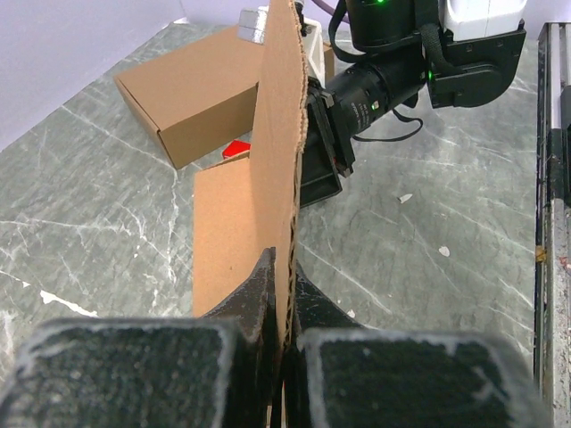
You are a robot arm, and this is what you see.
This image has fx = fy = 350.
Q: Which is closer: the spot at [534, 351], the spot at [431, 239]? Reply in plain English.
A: Of the spot at [534, 351] and the spot at [431, 239], the one in front from the camera's view is the spot at [534, 351].
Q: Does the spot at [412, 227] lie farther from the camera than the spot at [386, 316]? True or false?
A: true
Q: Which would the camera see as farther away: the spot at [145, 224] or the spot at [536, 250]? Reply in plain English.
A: In this photo, of the spot at [145, 224] and the spot at [536, 250], the more distant one is the spot at [145, 224].
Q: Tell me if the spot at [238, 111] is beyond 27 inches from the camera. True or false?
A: false
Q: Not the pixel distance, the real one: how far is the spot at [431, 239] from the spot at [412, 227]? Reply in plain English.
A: A straight line from the spot at [431, 239] to the spot at [412, 227] would be 0.8 inches long.
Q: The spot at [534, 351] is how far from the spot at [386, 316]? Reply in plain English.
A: The spot at [534, 351] lies at a distance from the spot at [386, 316] of about 4.3 inches.
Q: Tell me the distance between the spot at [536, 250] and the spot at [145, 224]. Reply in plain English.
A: Measured in 3D, the distance from the spot at [536, 250] to the spot at [145, 224] is 15.4 inches.
